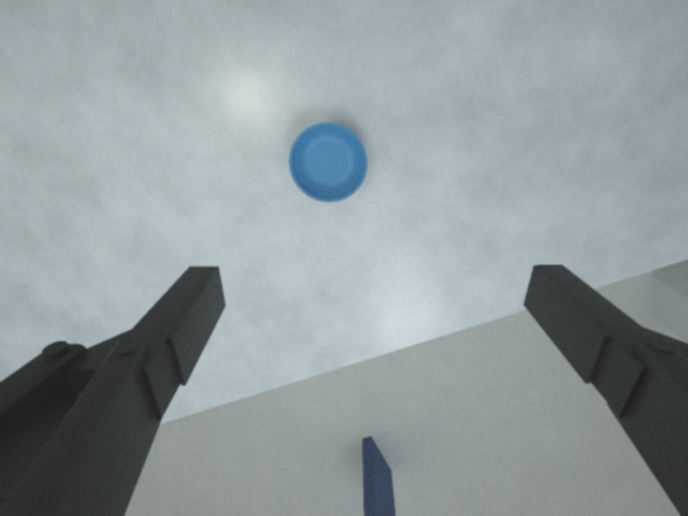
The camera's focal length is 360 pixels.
Tell me the sideways distance I'd have to cover to line up with the bowl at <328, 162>.
26 mm to the left or so.
how far do my fingers have to go to hit the point at <421, 38>, each way
63 mm to the right, 94 mm up and 288 mm forward, gripper frame.
what's the forward distance to the bowl from the fingertips along the gripper's pointing direction
The bowl is 286 mm ahead.
